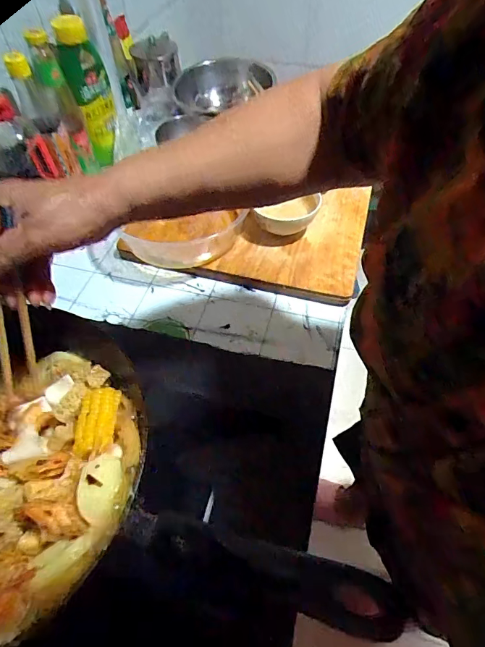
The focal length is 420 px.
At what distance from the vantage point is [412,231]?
0.827 ft

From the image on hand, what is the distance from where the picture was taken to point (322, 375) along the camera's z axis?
1.887 feet

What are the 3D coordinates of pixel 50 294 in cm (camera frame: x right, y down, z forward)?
(-16.9, -2.5, 36.8)

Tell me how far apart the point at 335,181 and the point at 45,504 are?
371 millimetres

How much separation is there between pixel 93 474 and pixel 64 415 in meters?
0.085

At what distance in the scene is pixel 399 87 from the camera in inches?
10.37

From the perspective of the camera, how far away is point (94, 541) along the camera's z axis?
0.333m

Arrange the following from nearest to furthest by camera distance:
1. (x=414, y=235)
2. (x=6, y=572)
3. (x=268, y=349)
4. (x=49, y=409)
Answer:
(x=414, y=235), (x=6, y=572), (x=49, y=409), (x=268, y=349)

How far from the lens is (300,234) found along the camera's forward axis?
27.05 inches

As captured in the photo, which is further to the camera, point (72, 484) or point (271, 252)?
point (271, 252)

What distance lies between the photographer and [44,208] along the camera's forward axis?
12.49 inches

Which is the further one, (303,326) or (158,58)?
(158,58)

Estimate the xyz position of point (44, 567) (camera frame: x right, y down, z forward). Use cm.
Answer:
(-15.2, 18.7, 32.2)

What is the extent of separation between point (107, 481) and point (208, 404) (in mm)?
219

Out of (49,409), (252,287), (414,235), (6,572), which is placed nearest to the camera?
(414,235)

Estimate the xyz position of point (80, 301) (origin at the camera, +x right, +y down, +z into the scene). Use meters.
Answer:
(-0.254, -0.035, 0.658)

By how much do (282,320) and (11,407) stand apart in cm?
37.1

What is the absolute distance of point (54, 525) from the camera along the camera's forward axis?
12.63 inches

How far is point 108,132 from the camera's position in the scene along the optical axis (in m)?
0.828

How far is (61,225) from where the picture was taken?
1.070ft

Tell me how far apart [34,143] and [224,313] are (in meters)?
0.388

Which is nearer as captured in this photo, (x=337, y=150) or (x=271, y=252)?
(x=337, y=150)

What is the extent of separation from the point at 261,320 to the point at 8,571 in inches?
16.52
